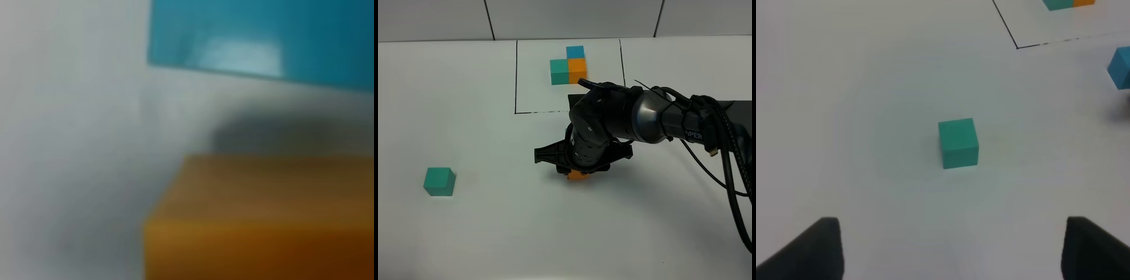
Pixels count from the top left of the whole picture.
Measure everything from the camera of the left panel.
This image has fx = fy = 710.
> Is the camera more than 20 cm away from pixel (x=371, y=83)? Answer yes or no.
No.
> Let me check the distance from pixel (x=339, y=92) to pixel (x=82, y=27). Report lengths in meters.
0.052 m.
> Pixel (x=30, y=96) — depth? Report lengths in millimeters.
149 mm.
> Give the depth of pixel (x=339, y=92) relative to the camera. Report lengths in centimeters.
13.4 cm.
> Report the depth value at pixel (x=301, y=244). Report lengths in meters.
0.099 m.
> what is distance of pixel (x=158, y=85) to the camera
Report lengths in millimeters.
143 mm.
